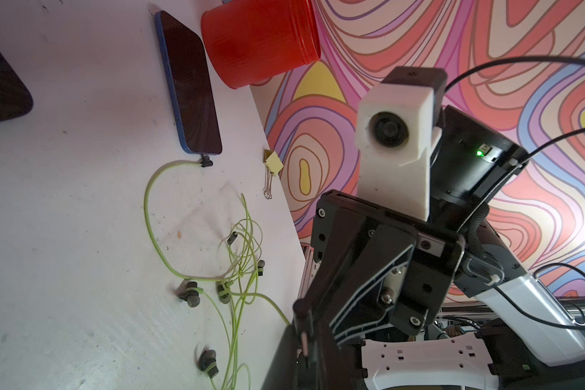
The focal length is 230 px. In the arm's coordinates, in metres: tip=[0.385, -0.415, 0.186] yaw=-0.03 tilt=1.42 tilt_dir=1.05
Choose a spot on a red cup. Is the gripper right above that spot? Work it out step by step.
Red cup: pixel (259, 34)
Where the gripper would land: (34, 349)
Gap right in the picture ≈ 0.017 m
Gap up in the picture ≈ 0.355 m
Picture right, in the arm's axes = (cos(yaw), sin(yaw)) = (cos(-0.03), sin(-0.03)) = (1.000, -0.030)
Picture up, in the arm's axes = (-sin(yaw), cos(yaw)) = (0.030, 1.000)
Move = gap right · picture right + gap up · picture up = 0.017 · (1.000, -0.030) + 0.355 · (0.030, 1.000) = (0.028, 0.354) m
New position = tip + move = (0.385, -0.415) + (0.028, 0.354) = (0.413, -0.061) m
Distance to move = √(0.028² + 0.354²) = 0.355 m
Lined up (within 0.02 m)? 0.355 ≥ 0.02, so no
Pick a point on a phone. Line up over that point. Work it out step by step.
Phone: pixel (182, 46)
Where the gripper would land: (34, 349)
Gap right in the picture ≈ -0.020 m, after correcting for the viewing angle (in raw pixels, the point is right of the landing spot)
Gap up in the picture ≈ 0.294 m
Picture right, in the arm's axes = (cos(yaw), sin(yaw)) = (cos(-0.03), sin(-0.03)) = (1.000, -0.030)
Picture up, in the arm's axes = (-sin(yaw), cos(yaw)) = (0.030, 1.000)
Move = gap right · picture right + gap up · picture up = -0.020 · (1.000, -0.030) + 0.294 · (0.030, 1.000) = (-0.011, 0.295) m
New position = tip + move = (0.385, -0.415) + (-0.011, 0.295) = (0.374, -0.120) m
Distance to move = √((-0.011)² + 0.295²) = 0.295 m
Lined up already (within 0.02 m)? 0.295 ≥ 0.02, so no
